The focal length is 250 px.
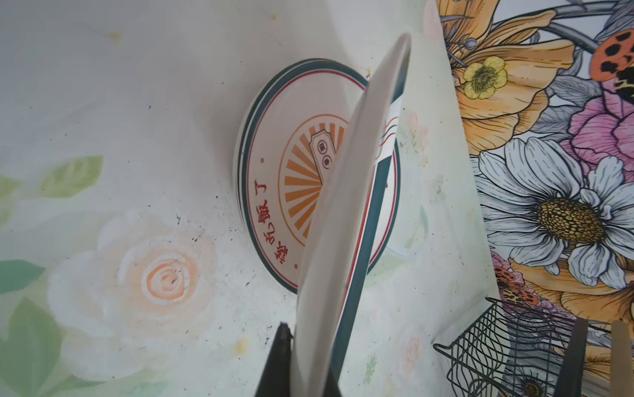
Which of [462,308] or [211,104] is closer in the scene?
[211,104]

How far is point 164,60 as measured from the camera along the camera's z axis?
0.150 metres

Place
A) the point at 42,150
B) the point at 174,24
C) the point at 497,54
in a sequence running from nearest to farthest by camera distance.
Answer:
the point at 42,150 → the point at 174,24 → the point at 497,54

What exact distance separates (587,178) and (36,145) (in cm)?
63.2

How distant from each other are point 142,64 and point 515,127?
50.9cm

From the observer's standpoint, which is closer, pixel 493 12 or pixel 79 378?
pixel 79 378

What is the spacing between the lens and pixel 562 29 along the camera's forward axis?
32.5 centimetres

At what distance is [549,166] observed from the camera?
43.5cm

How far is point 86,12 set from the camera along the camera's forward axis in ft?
0.405

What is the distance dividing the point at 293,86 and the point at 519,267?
0.690m

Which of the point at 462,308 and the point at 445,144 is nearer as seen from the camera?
the point at 445,144

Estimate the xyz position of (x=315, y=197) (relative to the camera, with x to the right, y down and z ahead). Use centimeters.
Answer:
(-0.2, -0.1, 21.0)

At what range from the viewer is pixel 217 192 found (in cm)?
17.8

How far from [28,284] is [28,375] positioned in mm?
45

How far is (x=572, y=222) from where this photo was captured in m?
0.472

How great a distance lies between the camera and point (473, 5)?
0.354 meters

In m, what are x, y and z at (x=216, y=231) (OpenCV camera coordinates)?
(-0.075, 0.022, 0.179)

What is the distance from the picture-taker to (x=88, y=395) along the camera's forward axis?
135mm

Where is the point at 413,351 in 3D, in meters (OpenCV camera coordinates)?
(0.148, 0.221, 0.397)

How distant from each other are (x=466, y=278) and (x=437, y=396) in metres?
0.211

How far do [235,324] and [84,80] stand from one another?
0.590 feet

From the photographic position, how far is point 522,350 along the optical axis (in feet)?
2.617

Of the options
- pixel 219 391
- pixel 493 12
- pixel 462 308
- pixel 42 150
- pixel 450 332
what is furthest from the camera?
pixel 462 308
